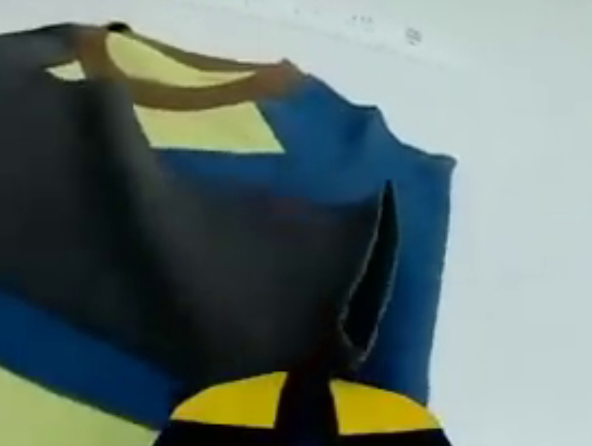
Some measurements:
how far away is the surface at (x=193, y=326) from the brown collar @ (x=197, y=75)
A: 129.3 cm
B: 63.7 cm
C: 15.4 cm
D: 31.4 cm
Answer:
C: 15.4 cm
i need the depth for the surface at (x=162, y=313)
A: 25.9 cm
B: 15.1 cm
Answer:
B: 15.1 cm
How far away from the viewer does the brown collar @ (x=197, y=75) sit?
A: 54.2 cm
B: 119.1 cm
C: 24.6 cm
D: 261.7 cm
Answer:
C: 24.6 cm
What's the distance from my viewpoint to the surface at (x=459, y=436)?
A: 98.4 cm
B: 51.4 cm
C: 26.9 cm
D: 14.1 cm
Answer:
D: 14.1 cm
I want the one farther from the camera, the surface at (x=193, y=326) or the surface at (x=7, y=121).
A: the surface at (x=193, y=326)
B: the surface at (x=7, y=121)
Answer:
B: the surface at (x=7, y=121)
